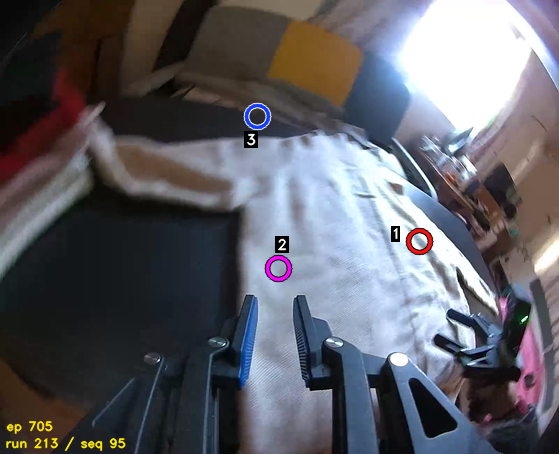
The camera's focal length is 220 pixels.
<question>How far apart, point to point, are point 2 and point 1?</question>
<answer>30.7 cm</answer>
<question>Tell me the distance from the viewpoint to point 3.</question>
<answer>46.0 cm</answer>
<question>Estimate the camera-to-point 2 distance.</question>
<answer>21.4 cm</answer>
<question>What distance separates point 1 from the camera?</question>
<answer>35.0 cm</answer>
